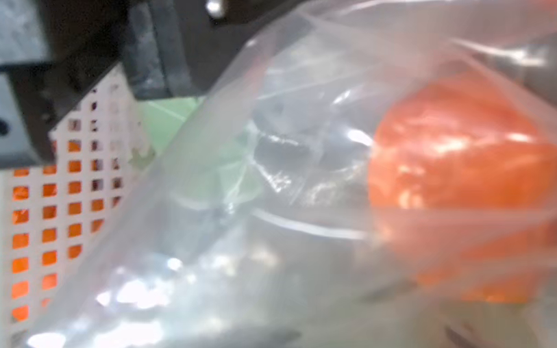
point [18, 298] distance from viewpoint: 249 mm.
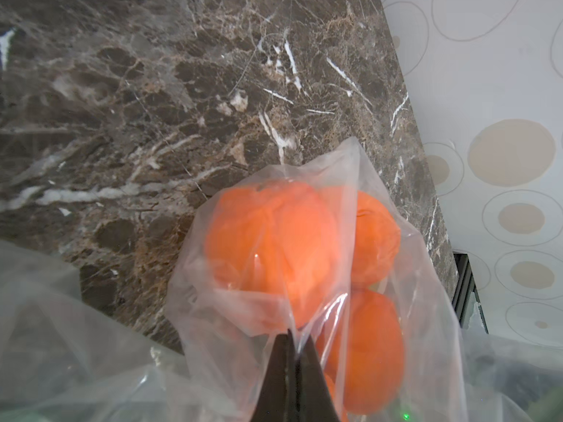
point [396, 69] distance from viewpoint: 345 mm.
